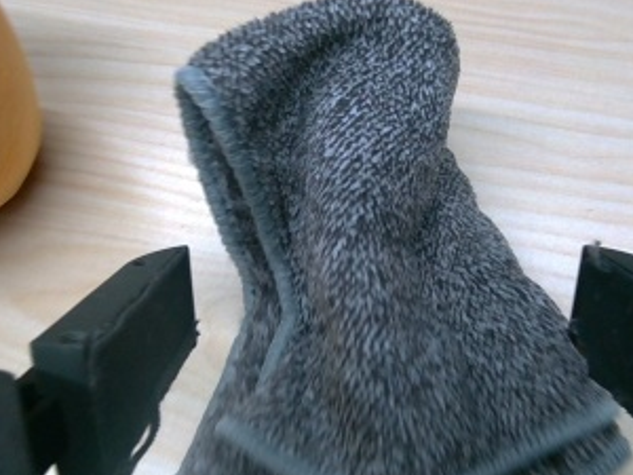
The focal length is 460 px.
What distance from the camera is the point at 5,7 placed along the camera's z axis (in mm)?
263

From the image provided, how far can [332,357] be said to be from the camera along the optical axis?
9.1cm

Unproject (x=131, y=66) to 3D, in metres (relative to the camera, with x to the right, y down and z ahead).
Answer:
(-0.091, -0.084, 0.230)

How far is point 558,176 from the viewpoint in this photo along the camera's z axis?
0.569ft

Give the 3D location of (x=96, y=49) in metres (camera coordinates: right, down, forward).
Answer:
(-0.112, -0.096, 0.239)

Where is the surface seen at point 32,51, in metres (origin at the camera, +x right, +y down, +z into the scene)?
(-0.146, -0.096, 0.244)

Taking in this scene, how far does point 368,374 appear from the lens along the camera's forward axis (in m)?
0.086

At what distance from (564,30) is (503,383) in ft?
0.615

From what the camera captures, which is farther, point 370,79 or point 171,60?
point 171,60

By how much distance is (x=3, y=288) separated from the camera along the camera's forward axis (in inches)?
7.18

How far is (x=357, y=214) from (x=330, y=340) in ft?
0.087

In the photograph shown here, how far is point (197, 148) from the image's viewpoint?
108 mm

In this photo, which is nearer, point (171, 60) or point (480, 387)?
point (480, 387)

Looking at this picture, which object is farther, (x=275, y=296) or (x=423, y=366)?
(x=275, y=296)

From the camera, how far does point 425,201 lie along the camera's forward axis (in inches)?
4.59

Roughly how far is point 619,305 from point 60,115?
235 millimetres

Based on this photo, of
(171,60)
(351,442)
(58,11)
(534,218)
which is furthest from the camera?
(58,11)

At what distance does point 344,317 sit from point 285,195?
0.037 metres

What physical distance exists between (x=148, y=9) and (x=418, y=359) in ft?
0.793

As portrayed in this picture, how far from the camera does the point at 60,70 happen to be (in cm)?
23.5

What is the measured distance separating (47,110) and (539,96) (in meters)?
0.225

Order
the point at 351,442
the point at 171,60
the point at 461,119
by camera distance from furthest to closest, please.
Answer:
the point at 171,60, the point at 461,119, the point at 351,442

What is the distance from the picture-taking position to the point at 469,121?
0.625 feet
